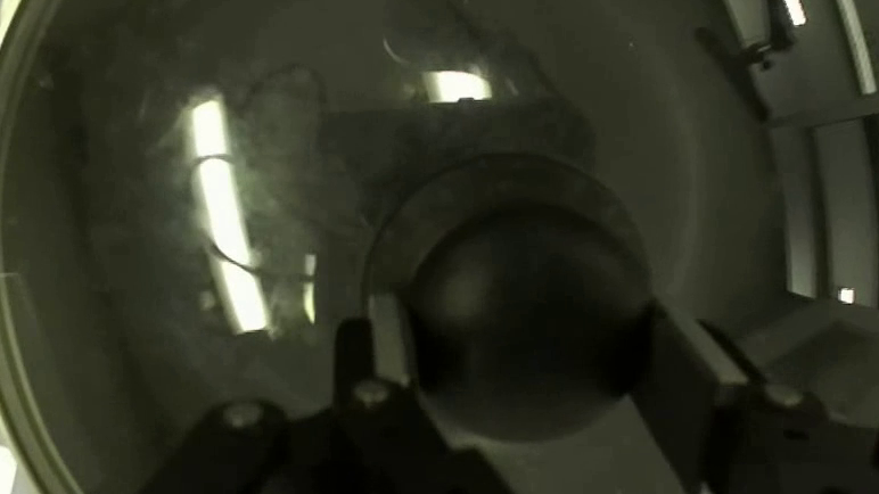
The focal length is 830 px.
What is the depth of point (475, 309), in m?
0.155
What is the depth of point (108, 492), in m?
0.211
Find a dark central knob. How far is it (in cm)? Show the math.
Pixel: (528, 296)
Edge pixels: (514, 207), (552, 437)
Size in pixels = sqrt((552 - 514)^2 + (437 - 207)^2) = 233 px
Real size ≈ 4.5 cm
Distance = focal length * real size / size in pixels = 830 * 4.5 / 233 = 16.0 cm
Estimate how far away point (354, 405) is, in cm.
12.3
